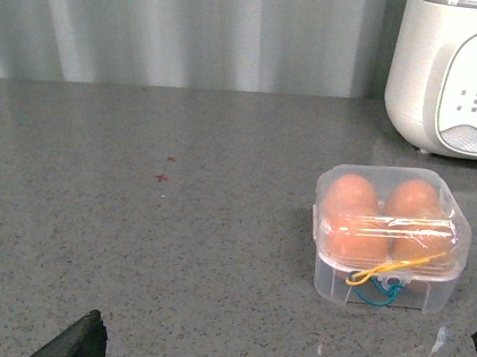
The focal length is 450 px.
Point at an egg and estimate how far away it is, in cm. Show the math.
Pixel: (414, 200)
Edge pixels: (386, 198), (439, 198)
Span in pixels = 439 - 386 = 53 px
True span: about 3.7 cm
Distance = focal length * true span / span in pixels = 450 * 3.7 / 53 = 31.4 cm
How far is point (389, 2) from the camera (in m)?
0.68
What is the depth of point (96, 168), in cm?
48.1
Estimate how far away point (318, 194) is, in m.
0.34
